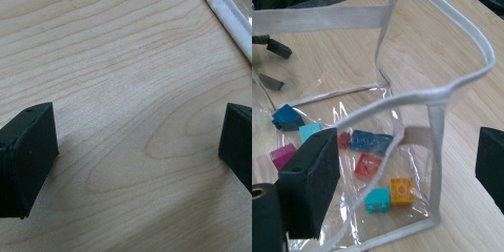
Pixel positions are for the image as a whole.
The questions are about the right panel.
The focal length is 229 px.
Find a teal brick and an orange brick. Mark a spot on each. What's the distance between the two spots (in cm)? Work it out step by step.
Teal brick: pixel (377, 200), depth ≈ 27.9 cm
Orange brick: pixel (402, 190), depth ≈ 29.5 cm
Gap across the image ≈ 3.3 cm
Depth gap = 29.5 - 27.9 = 1.6 cm
Total distance = sqrt(gap across the image^2 + depth gap^2) = sqrt(3.3^2 + 1.6^2) = 3.7 cm
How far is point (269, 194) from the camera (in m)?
0.06
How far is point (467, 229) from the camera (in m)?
0.30
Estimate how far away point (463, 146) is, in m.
0.35
